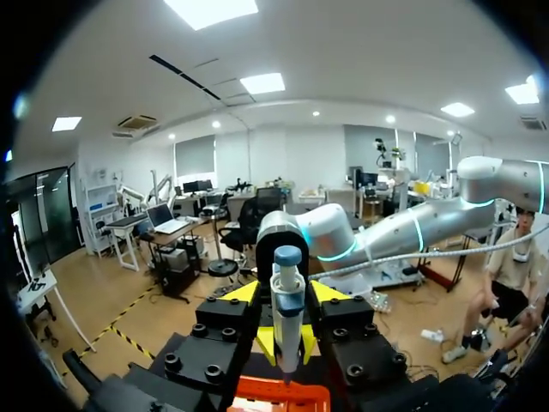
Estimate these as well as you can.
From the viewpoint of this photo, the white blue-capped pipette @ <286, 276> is 12 cm away.
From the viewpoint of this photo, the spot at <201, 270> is 218 cm away.
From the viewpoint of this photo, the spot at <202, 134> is 463 cm away.
